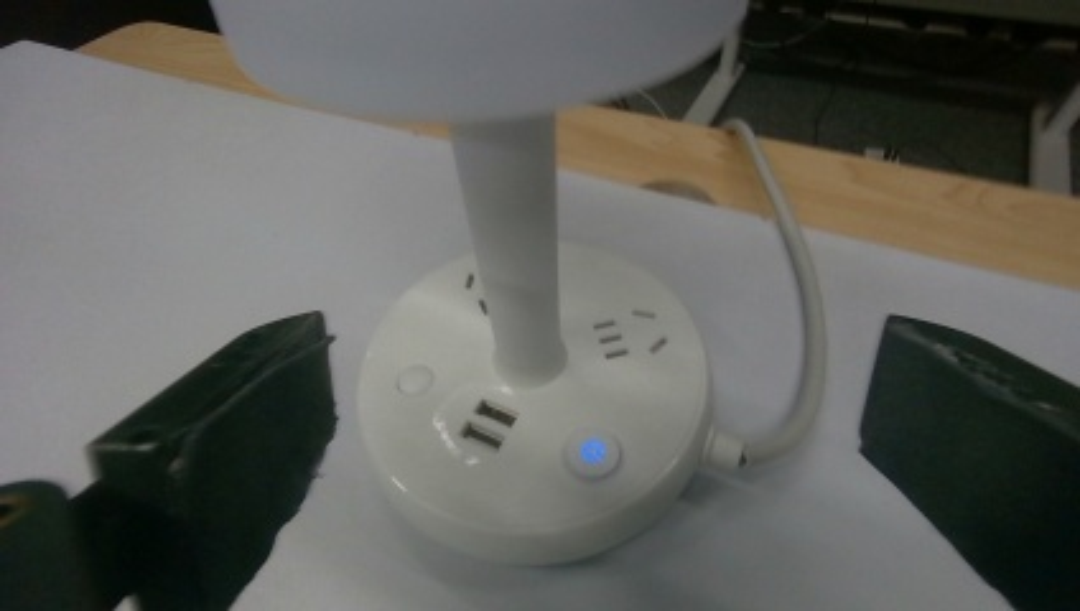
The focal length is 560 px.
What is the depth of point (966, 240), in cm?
27.6
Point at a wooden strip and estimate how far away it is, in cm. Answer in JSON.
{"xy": [892, 192], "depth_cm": 30.3}
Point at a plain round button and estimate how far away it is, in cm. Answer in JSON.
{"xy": [416, 380], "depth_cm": 18.1}
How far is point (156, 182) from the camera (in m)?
0.313
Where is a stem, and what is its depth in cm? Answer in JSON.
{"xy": [515, 240], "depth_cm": 13.3}
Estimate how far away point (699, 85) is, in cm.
154.5
